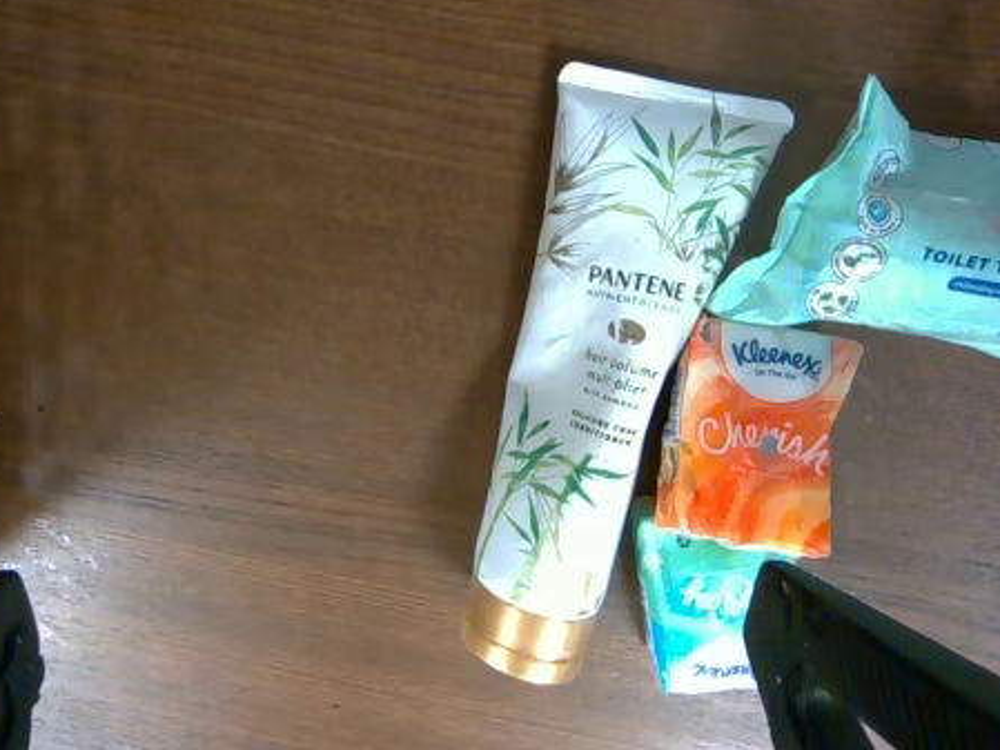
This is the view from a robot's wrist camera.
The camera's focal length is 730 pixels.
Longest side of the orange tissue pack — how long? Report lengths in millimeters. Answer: Roughly 74 millimetres at its longest.
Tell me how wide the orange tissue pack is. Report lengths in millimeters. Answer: Maybe 50 millimetres.
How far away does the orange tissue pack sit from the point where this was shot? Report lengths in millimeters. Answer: The orange tissue pack sits about 238 millimetres away.
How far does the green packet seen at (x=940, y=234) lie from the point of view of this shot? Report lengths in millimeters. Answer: I'd say 209 millimetres.
